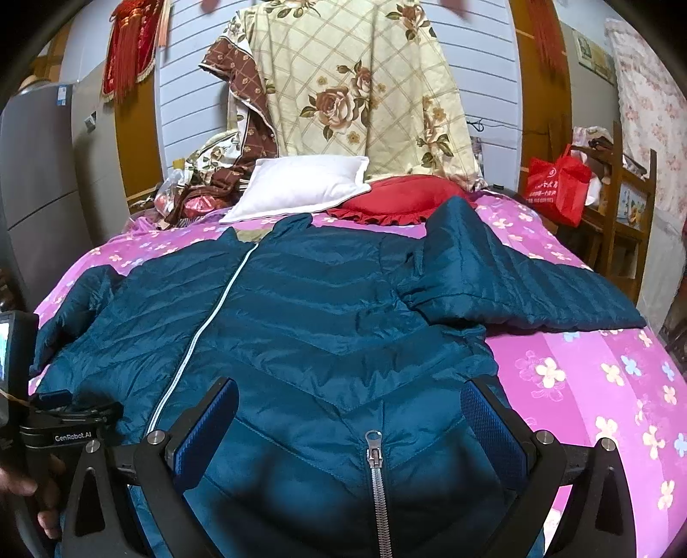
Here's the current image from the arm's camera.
Q: camera to the surface at <285, 441> distance pls
A: roughly 0.157 metres
Q: what is distance of the surface at <239, 377> to the camera
A: roughly 0.204 metres
Q: am i right that the surface at <235, 113> is further from camera than the surface at <368, 275>
True or false?
A: true
Q: So which is further, the surface at <439, 353> or the surface at <433, 450>?
A: the surface at <439, 353>
Q: Checking: how far is the surface at <368, 275> from the surface at <235, 113>?
A: roughly 0.964 metres
